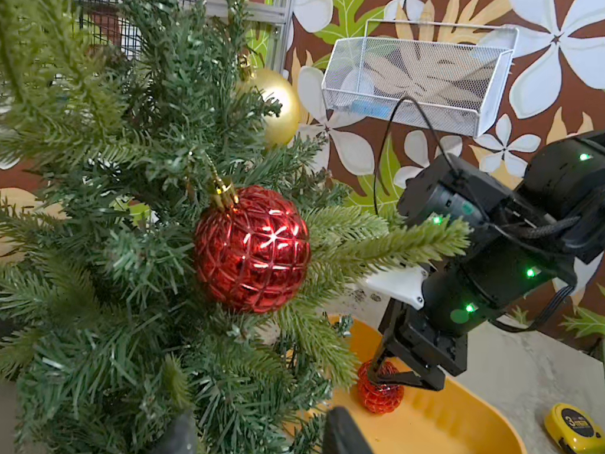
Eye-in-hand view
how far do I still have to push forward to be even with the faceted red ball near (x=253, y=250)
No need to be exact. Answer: 7cm
